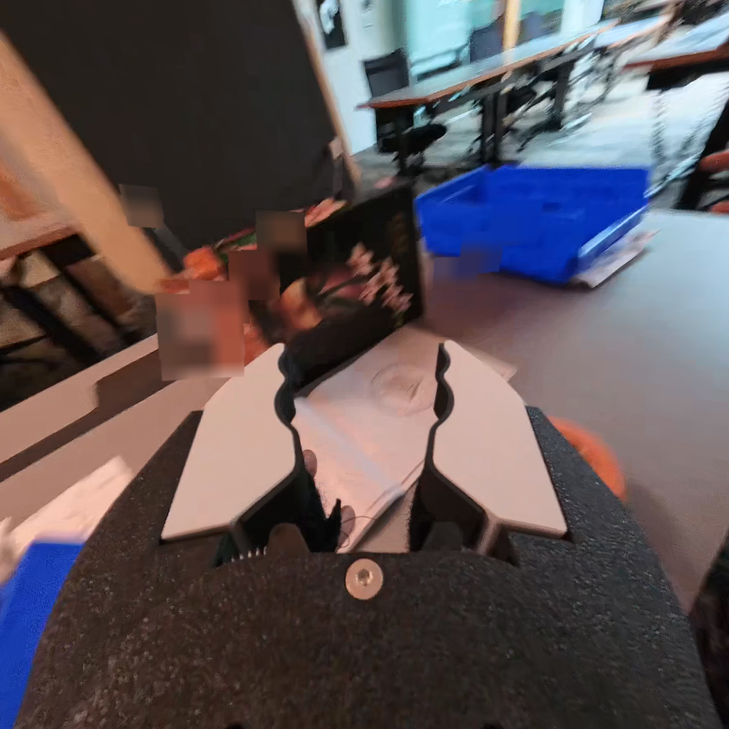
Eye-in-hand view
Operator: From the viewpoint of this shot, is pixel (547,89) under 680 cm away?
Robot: Yes
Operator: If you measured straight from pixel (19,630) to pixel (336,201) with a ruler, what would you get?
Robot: 0.419 m
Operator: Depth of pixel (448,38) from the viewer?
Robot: 4.175 m
